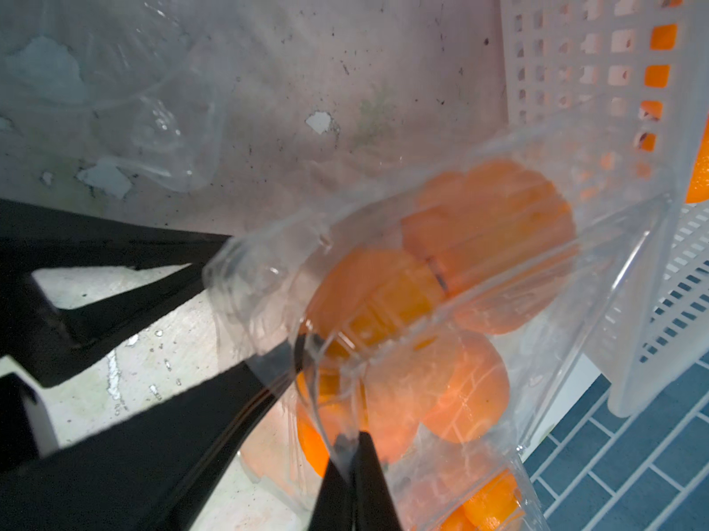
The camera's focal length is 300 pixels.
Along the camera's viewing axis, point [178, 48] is 120 mm out.
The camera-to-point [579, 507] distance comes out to 456 mm.
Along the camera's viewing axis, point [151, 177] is 130 mm out.
